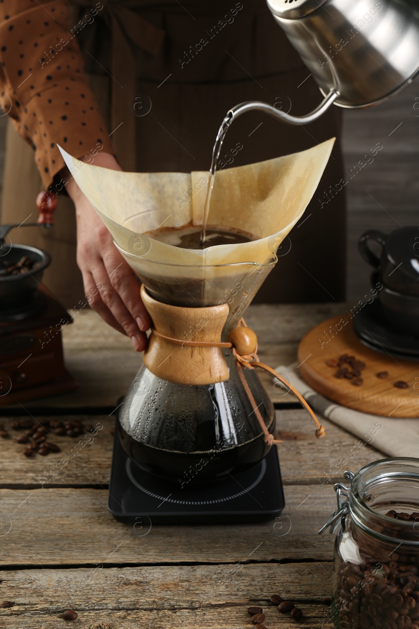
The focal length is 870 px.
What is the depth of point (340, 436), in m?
0.78
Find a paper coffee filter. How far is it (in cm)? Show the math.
Location: (186, 198)
Opposite edges: (99, 213), (310, 198)
Apparent size = √((310 - 99)² + (213 - 198)²) = 212 px
True size ≈ 17.7 cm
Distance from the camera = focal length × true size / apparent size = 870 × 17.7 / 212 = 72.6 cm
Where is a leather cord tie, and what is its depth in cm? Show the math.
Location: (251, 365)
Opposite edges: (151, 328), (325, 435)
Apparent size = √((325 - 151)² + (435 - 328)²) = 204 px
True size ≈ 15.5 cm
Distance from the camera = focal length × true size / apparent size = 870 × 15.5 / 204 = 66.1 cm
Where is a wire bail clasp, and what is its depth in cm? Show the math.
Location: (340, 506)
Opposite edges: (331, 533), (350, 472)
Apparent size = √((350 - 331)² + (533 - 472)²) = 64 px
True size ≈ 4.5 cm
Distance from the camera = focal length × true size / apparent size = 870 × 4.5 / 64 = 61.2 cm
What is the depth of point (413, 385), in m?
0.83
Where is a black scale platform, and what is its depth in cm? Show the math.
Location: (192, 496)
Opposite edges: (109, 492), (282, 496)
Apparent size = √((282 - 109)² + (496 - 492)²) = 173 px
True size ≈ 13.6 cm
Distance from the camera = focal length × true size / apparent size = 870 × 13.6 / 173 = 68.4 cm
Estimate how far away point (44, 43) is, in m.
0.89
